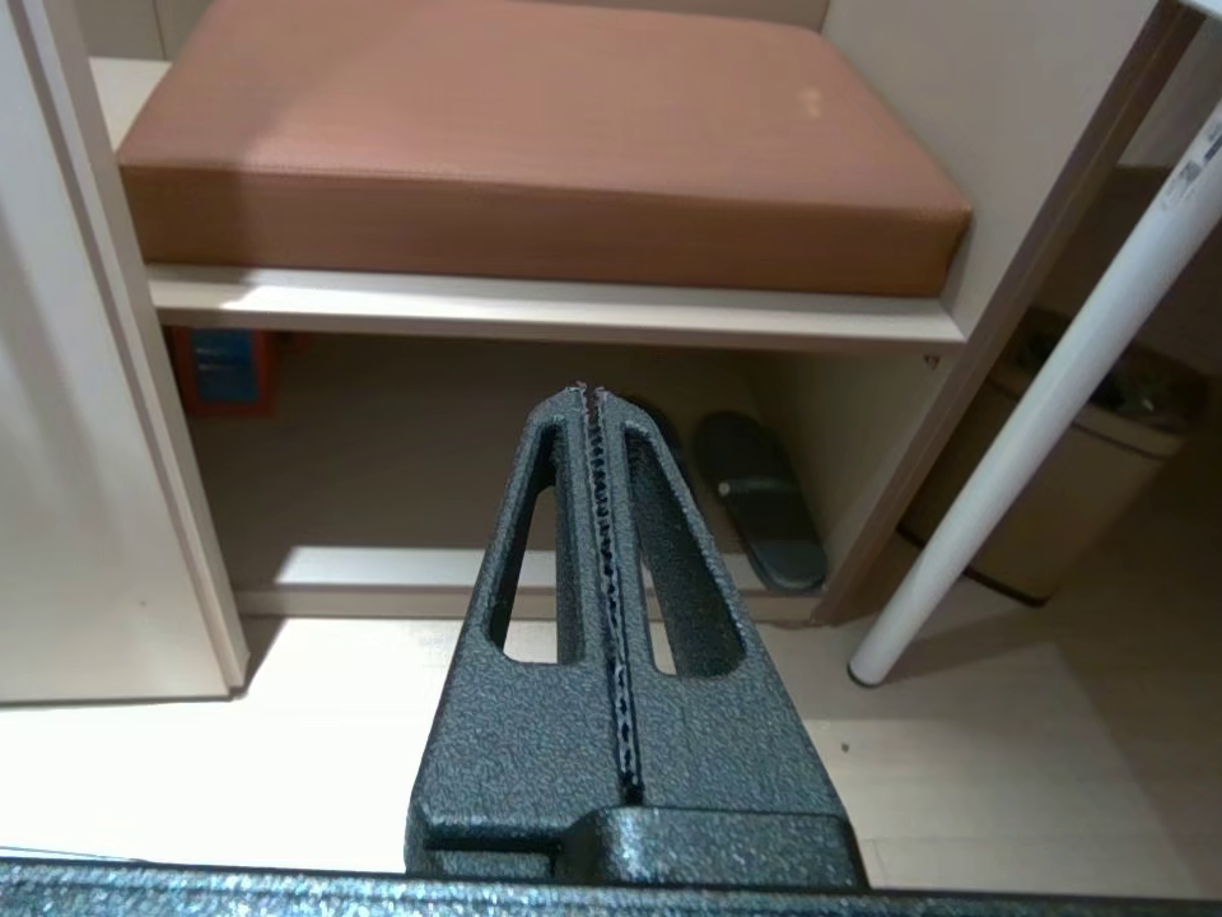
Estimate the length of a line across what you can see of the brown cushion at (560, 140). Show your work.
Actual size ≈ 68.0 cm
Edges: (137, 121), (928, 157)
Apparent size = √((928 − 137)² + (157 − 121)²) = 792 px
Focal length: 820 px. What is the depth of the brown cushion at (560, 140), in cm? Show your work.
Depth = focal length × actual size / apparent size = 820 × 68.0 / 792 = 70.4 cm
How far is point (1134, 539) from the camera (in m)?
1.145
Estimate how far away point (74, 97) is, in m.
0.455
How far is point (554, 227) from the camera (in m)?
0.670
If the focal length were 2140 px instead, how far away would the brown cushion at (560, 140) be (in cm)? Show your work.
Depth = focal length × actual size / apparent size = 2140 × 68.0 / 792 = 183.7 cm
